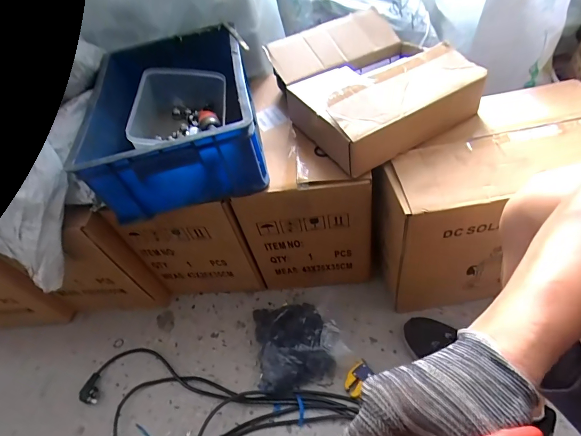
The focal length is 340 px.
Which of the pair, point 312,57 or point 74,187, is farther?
point 312,57

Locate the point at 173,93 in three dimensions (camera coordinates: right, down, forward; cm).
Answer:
(-25.1, -26.7, 74.0)

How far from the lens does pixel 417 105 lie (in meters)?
0.561

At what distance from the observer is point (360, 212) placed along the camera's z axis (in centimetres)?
66.2

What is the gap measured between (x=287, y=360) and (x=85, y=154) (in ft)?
1.749

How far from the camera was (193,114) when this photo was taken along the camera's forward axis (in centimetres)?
74.3

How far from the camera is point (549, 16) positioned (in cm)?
75.0

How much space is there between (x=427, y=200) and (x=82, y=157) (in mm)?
541

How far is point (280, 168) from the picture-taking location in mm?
657

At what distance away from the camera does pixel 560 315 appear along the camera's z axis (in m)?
0.221

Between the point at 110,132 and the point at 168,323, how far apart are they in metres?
0.488

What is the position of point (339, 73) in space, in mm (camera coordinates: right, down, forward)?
(91, -266, 637)

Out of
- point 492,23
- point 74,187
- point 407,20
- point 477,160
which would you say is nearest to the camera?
point 477,160

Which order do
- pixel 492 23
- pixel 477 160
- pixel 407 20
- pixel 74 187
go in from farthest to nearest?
pixel 407 20, pixel 492 23, pixel 74 187, pixel 477 160

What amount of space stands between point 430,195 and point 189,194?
1.316 ft

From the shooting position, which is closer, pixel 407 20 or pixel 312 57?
pixel 312 57

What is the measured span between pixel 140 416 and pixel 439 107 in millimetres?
856

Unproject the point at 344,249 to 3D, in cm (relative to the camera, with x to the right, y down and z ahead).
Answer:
(11.8, 6.9, 75.5)

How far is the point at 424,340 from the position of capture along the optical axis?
69.4cm

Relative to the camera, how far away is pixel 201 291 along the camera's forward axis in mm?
910

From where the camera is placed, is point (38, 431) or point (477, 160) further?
point (38, 431)

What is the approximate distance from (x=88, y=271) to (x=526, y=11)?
108.7 cm

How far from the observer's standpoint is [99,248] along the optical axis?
0.683m
